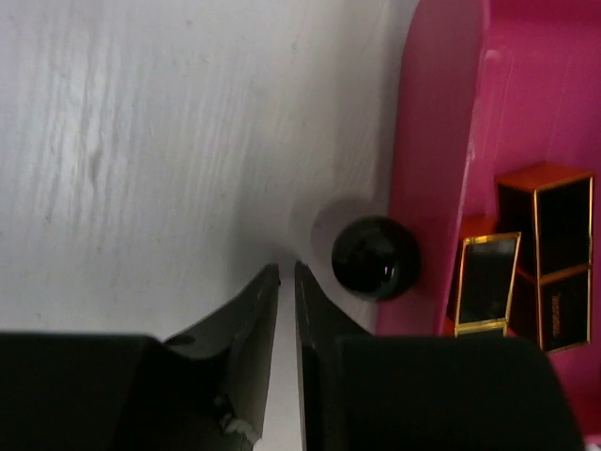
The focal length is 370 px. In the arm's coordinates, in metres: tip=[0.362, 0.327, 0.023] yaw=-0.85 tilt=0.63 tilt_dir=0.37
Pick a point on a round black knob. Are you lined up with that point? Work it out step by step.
Round black knob: pixel (377, 265)
Spot straight below the gripper: (285, 272)
Offset right in the image ≈ 0.023 m
Offset up in the image ≈ 0.016 m
Image right, in the arm's axes = (cos(yaw), sin(yaw)) = (cos(-0.85), sin(-0.85)) = (0.660, -0.751)
Image up, in the arm's axes = (-sin(yaw), cos(yaw)) = (0.751, 0.660)
Move = offset right × image right + offset up × image up = 0.023 × (0.660, -0.751) + 0.016 × (0.751, 0.660) = (0.027, -0.007) m
Goal = tip + move = (0.362, 0.327) + (0.027, -0.007) = (0.389, 0.320) m
Length of the move = √(0.027² + (-0.007)²) = 0.028 m
Lined up (within 0.02 m)? 0.028 ≥ 0.02, so no
